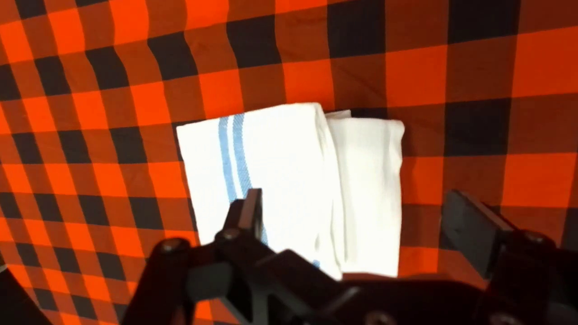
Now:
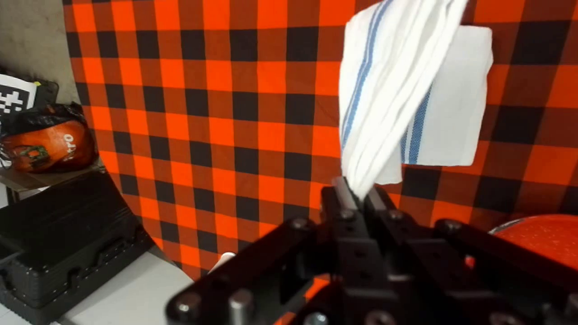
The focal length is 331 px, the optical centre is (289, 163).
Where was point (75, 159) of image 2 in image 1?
hidden
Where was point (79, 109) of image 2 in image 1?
hidden
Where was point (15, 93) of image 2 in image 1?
out of view
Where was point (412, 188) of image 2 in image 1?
hidden
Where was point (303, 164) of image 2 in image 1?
hidden
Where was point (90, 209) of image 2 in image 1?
hidden
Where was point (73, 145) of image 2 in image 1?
hidden
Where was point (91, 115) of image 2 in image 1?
out of view
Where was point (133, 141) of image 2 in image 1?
[38, 252]
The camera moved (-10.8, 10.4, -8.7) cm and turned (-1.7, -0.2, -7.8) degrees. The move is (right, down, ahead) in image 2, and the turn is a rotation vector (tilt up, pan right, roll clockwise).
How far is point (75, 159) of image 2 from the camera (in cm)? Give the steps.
Same point in image 1: hidden, so can't triangulate
Estimated depth: about 167.5 cm
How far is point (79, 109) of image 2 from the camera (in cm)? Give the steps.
Same point in image 1: hidden, so can't triangulate
Estimated depth: about 168.3 cm
